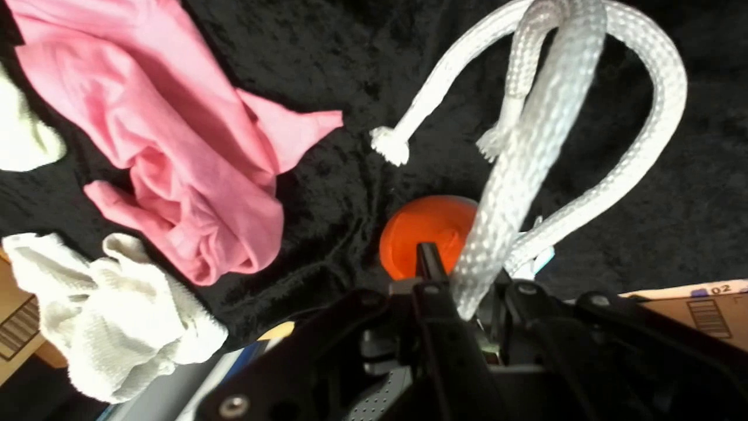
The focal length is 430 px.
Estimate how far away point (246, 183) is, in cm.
28.6
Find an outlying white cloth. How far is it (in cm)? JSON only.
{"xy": [128, 325], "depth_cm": 46.1}
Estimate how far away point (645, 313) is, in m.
0.12
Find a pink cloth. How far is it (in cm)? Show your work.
Pixel: (120, 66)
Edges: (20, 29), (280, 207)
Apparent span = √((280 - 20)² + (207 - 29)²) = 315 px
True span ≈ 20.7 cm
Distance from the camera = focal length · true span / apparent span = 430 · 20.7 / 315 = 28.3 cm
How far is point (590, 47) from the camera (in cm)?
10.8
